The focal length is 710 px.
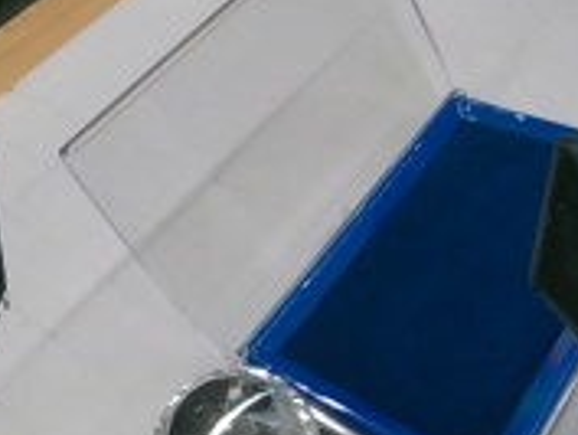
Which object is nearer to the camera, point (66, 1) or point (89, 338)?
point (89, 338)

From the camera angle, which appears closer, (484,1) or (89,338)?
(89,338)

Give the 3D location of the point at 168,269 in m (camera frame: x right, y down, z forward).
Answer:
(-0.036, 0.015, 0.208)

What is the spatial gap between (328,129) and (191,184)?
0.06 meters

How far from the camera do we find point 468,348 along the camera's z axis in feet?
0.68

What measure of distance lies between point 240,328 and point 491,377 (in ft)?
0.25

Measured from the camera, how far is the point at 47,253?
283 millimetres

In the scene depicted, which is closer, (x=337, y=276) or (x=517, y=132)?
(x=337, y=276)

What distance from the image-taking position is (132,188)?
7.69 inches

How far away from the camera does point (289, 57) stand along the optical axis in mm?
231

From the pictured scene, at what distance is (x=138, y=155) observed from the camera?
19.6 centimetres

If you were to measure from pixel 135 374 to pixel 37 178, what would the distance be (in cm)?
12.4

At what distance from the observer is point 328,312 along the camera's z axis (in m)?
0.22

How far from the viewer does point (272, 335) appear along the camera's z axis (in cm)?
22.0

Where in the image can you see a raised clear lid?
(259, 139)

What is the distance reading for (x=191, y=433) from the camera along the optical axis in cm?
14.0

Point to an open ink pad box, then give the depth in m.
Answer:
(429,305), 0.217 m

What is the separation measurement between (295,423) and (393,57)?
6.34 inches

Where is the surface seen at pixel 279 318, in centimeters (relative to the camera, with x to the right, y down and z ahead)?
(-0.4, 3.2, 22.3)
